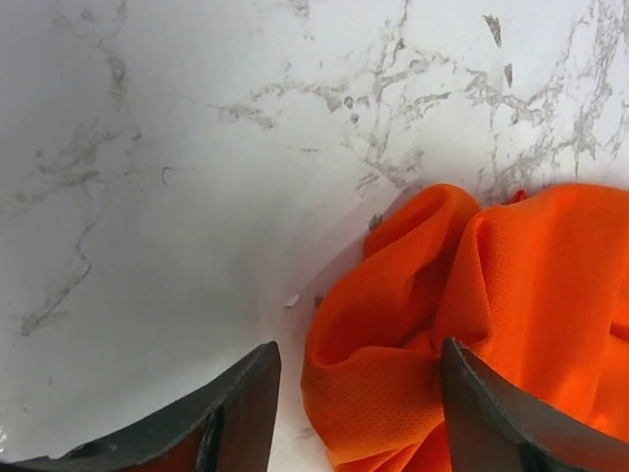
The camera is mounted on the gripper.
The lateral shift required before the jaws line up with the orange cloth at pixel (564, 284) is 85 mm right.
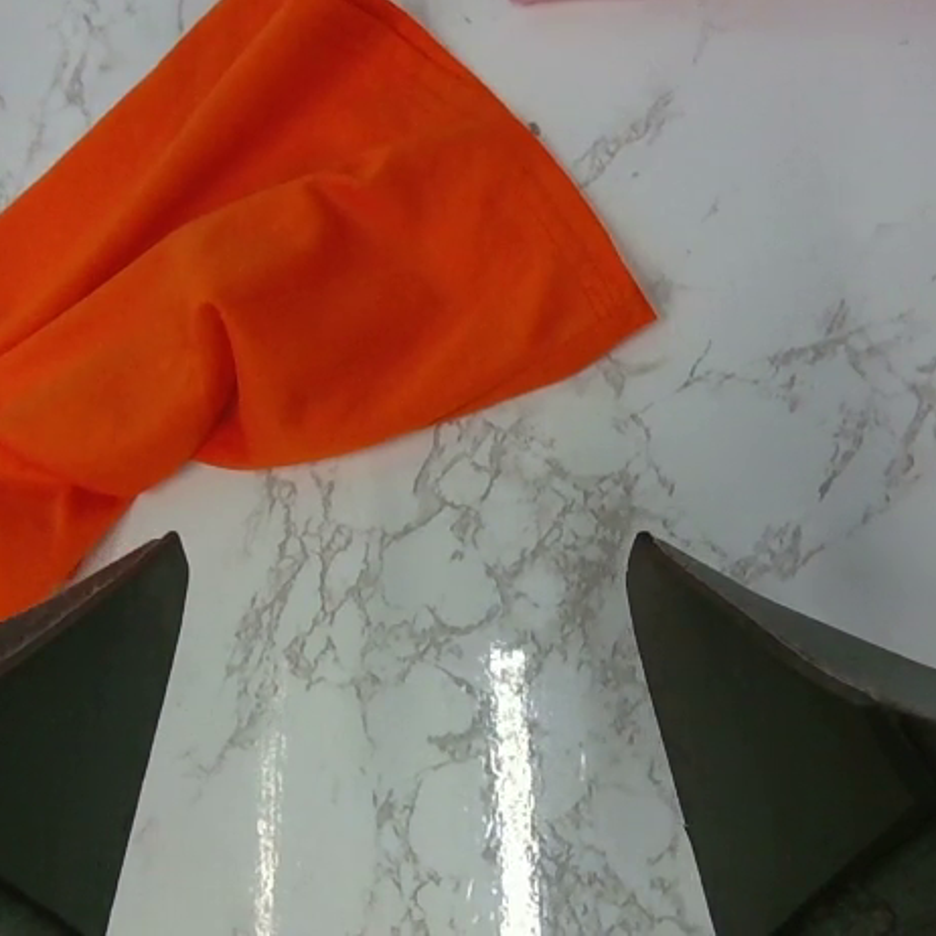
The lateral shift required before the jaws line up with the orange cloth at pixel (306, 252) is 33 mm left.
